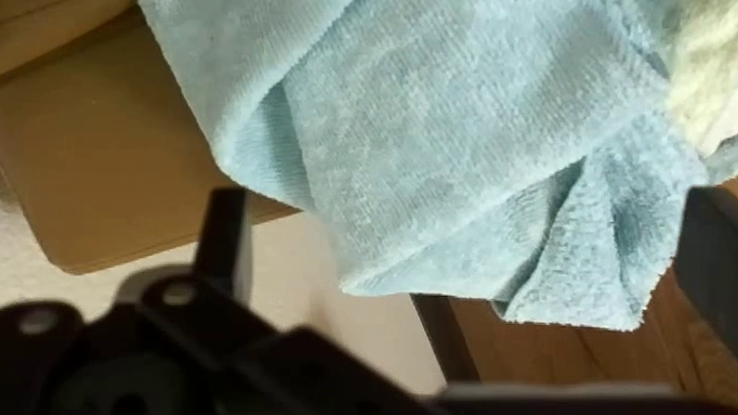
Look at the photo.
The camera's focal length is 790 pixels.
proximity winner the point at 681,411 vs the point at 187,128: The point at 681,411
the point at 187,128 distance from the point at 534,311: 15.2 cm
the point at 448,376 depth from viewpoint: 111.5 cm
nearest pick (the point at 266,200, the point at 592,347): The point at 266,200
